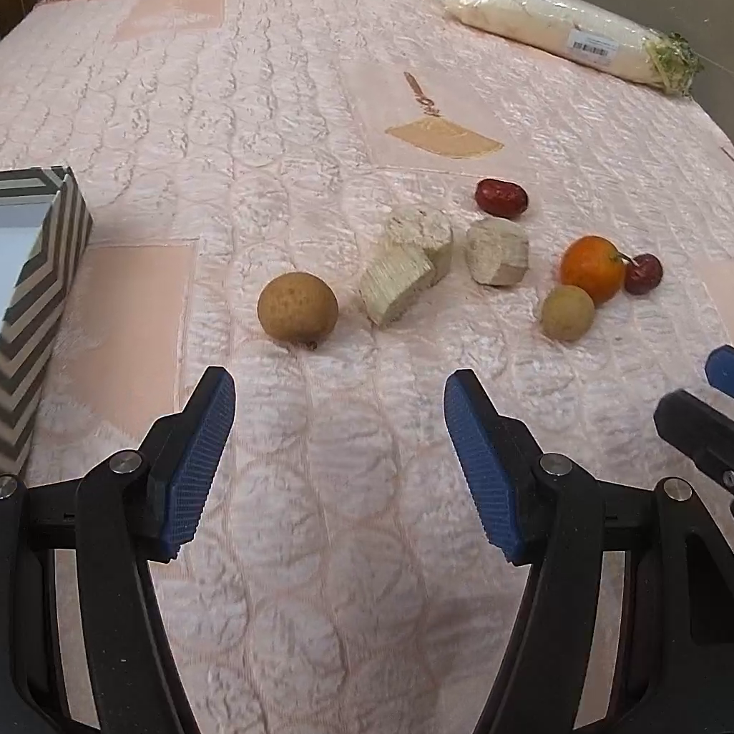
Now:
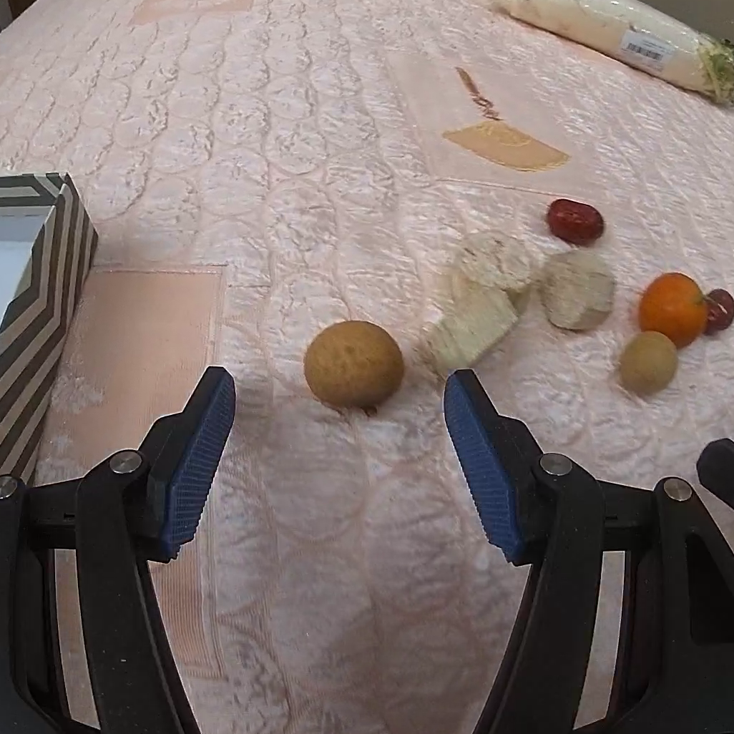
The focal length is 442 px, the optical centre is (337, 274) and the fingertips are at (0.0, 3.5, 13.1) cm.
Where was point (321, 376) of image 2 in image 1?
[269, 313]
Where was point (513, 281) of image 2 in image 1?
[432, 242]
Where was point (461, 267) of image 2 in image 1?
[389, 233]
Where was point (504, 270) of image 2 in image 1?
[425, 233]
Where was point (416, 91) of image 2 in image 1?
[364, 95]
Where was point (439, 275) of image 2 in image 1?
[375, 244]
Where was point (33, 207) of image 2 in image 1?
[39, 196]
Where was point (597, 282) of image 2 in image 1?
[509, 241]
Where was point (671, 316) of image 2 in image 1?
[587, 272]
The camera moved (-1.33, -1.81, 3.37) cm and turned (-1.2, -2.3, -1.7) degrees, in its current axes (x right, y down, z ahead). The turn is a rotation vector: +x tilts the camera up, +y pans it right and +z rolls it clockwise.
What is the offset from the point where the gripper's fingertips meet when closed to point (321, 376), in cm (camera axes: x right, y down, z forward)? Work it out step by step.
In image 1: (269, 313)
Lens distortion: small
With the camera's turn undone = (269, 313) rotated by (1.2, 2.3, 1.7) degrees = (286, 302)
Parallax in y = 302 − 376 = -74 px
Pixels from centre = 302 − 274 = 28 px
Depth = (focal length × move down − pixels from centre × move ahead) / parallax = (442 × (-1.81) − 28 × 3.37) / (-74) = (-800.02 − 94.36) / (-74) = -894.38 / (-74) = 12.1 cm
Right of the camera = (x − centre x) × depth / focal length = (321 − 337) × 12.1 / 442 = -0.4 cm
Down from the camera = (y − centre y) × depth / focal length = (376 − 274) × 12.1 / 442 = 2.8 cm
From the fingertips = (right, down, depth) − fingertips = (-0.4, 2.8, 12.1) − (0.0, 3.5, 13.1) = (-0.4, -0.7, -1.0) cm
Would the fingertips close on that exact spot? yes
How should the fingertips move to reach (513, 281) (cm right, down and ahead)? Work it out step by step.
In image 1: (432, 242)
Lens distortion: too large to triangulate
Depth by eye ≈ 14.1 cm
Right of the camera ≈ 6.0 cm
Down from the camera ≈ 0.3 cm
From the fingertips = (right, down, depth) − fingertips = (6.0, 0.3, 14.1) − (0.0, 3.5, 13.1) = (6.0, -3.2, 1.0) cm
Would the fingertips close on that exact spot? no
